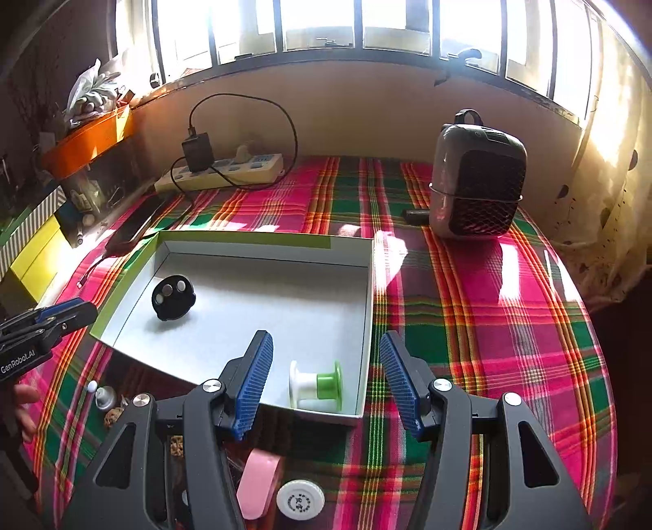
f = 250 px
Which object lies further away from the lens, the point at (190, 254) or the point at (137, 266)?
the point at (190, 254)
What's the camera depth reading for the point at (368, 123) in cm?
39.6 centimetres, roughly.
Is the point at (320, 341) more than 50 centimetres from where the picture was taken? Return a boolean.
false
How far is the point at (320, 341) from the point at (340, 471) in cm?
approx 9.8 centimetres
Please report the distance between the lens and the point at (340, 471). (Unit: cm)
12.1 centimetres.
